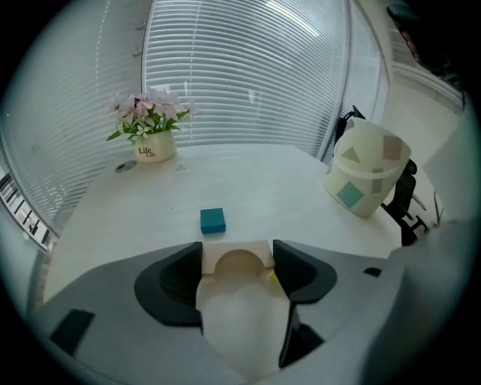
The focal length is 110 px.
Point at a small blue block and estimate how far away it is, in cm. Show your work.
Pixel: (213, 221)
Edges: (211, 209), (214, 233)
Apparent span = √((214 − 211)² + (233 − 209)²) = 24 px
Actual span ≈ 3.1 cm
Depth = focal length × actual span / apparent span = 110 × 3.1 / 24 = 14.2 cm
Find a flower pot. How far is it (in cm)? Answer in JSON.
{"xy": [151, 127], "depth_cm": 20.1}
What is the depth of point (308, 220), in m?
0.169
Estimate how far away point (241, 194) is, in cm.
20.3
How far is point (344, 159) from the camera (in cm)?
19.5
